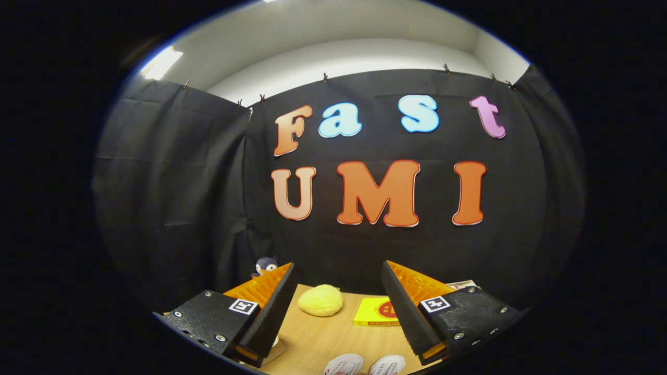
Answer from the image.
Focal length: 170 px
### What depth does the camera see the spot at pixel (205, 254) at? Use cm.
Looks like 75.6 centimeters.

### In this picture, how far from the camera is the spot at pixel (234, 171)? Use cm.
Maybe 100.5 centimeters.

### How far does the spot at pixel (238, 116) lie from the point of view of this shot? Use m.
1.024 meters from the camera.

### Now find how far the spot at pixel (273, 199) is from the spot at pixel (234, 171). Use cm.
~39.1 centimeters

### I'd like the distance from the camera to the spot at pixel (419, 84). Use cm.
I'd estimate 64.1 centimeters.

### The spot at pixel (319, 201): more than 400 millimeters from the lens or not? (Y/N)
Y.

